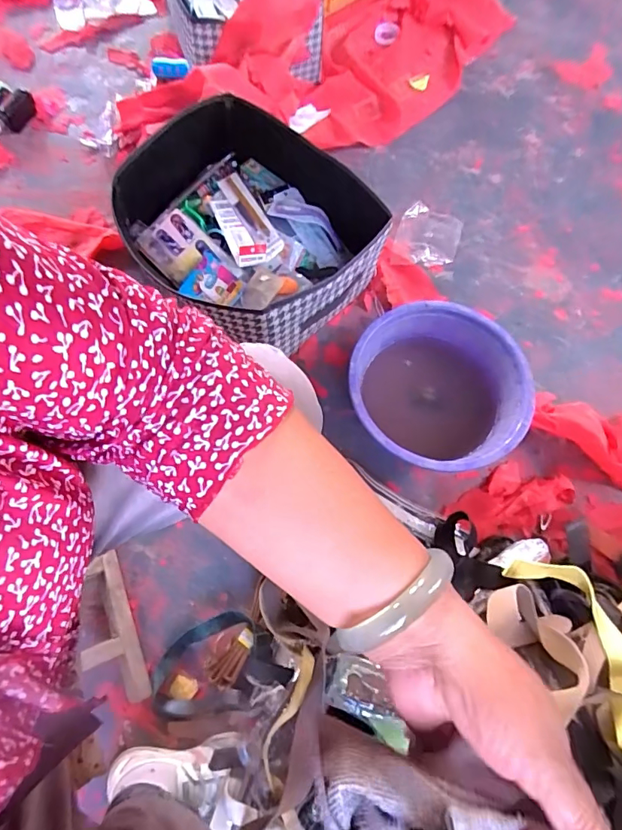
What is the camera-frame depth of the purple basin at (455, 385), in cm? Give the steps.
Edge pixels: (348, 387), (534, 388)
Actual span across the line of sight ≈ 32.0 cm
Span in pixels = √((534 - 348)² + (388 - 387)²) = 186 px
Focal length ≈ 460 px
Distance from the camera = focal length × actual span / span in pixels = 460 × 32.0 / 186 = 79.1 cm
